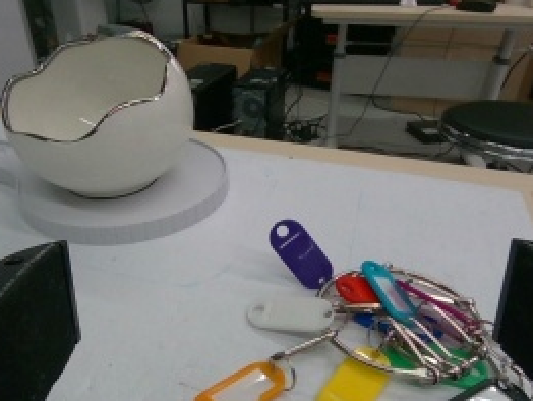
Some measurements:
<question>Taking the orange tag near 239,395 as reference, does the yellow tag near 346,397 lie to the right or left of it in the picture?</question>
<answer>right</answer>
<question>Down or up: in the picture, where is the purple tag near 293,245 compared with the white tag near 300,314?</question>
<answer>up</answer>
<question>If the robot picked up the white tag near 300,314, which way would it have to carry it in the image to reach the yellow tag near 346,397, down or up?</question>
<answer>down</answer>
